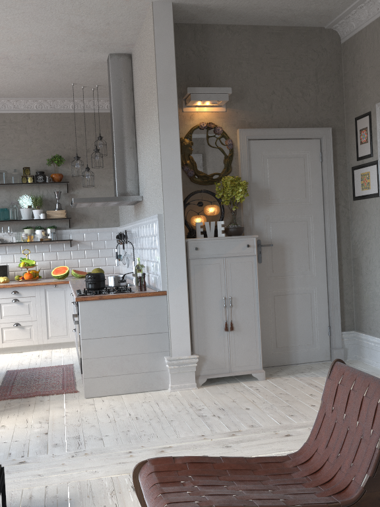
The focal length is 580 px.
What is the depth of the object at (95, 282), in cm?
513.7
